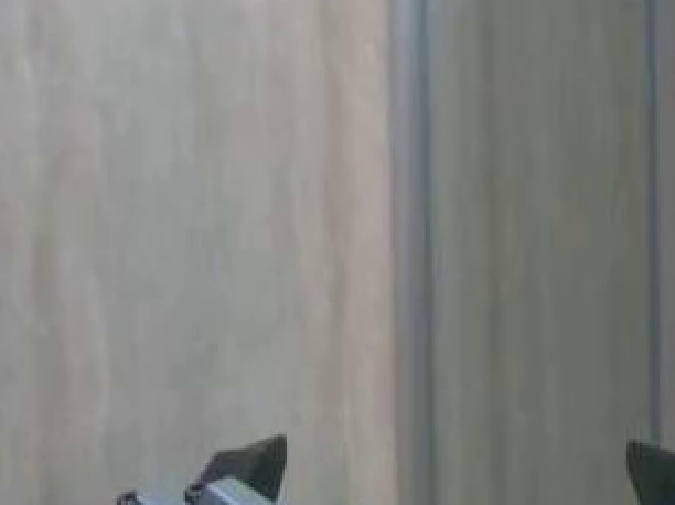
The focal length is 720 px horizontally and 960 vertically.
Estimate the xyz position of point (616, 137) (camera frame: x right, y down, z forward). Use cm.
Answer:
(26.0, -8.1, 63.8)

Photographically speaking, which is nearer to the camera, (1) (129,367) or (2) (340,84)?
(1) (129,367)

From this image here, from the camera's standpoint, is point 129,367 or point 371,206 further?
point 371,206

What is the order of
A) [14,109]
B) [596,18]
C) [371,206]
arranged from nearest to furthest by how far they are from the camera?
[596,18]
[14,109]
[371,206]

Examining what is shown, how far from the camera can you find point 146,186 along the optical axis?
79.2 centimetres

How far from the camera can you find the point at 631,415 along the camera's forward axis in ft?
2.030

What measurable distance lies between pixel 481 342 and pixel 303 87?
13.12 inches

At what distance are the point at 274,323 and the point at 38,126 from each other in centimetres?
29.3

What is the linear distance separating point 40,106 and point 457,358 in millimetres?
519

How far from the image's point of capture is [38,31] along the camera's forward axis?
743mm

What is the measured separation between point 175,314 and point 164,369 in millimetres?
46

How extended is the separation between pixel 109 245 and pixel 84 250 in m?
0.023

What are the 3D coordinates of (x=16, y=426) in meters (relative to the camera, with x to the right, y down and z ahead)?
(-0.310, 0.127, 0.747)

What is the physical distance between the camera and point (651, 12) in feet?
1.942

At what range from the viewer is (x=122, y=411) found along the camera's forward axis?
78.9 centimetres

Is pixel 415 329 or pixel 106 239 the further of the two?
pixel 415 329

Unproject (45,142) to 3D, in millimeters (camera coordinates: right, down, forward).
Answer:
(-287, -84, 749)

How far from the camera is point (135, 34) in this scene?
0.782m

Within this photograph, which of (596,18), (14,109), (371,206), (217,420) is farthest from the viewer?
(371,206)

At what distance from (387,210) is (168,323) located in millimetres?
287

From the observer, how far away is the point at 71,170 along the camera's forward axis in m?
0.759

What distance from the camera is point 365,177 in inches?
35.64

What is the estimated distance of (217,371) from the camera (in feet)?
2.727
